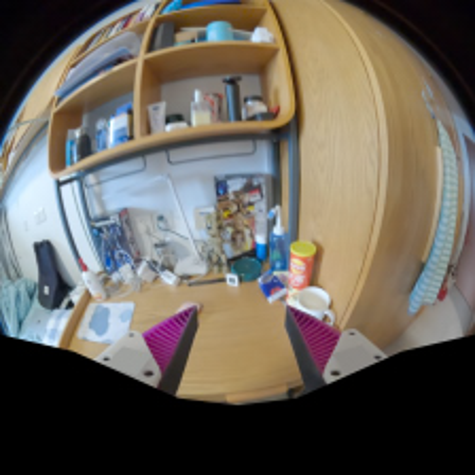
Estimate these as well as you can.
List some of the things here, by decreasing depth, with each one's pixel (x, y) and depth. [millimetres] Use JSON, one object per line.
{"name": "green bowl", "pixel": [247, 268], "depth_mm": 767}
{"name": "blue pump bottle", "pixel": [278, 242], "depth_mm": 686}
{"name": "blue and white box", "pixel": [272, 287], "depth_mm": 633}
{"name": "blue patterned cloth", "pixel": [102, 323], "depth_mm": 499}
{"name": "white mug", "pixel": [314, 302], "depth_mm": 495}
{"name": "clear glass bottle", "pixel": [200, 109], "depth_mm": 394}

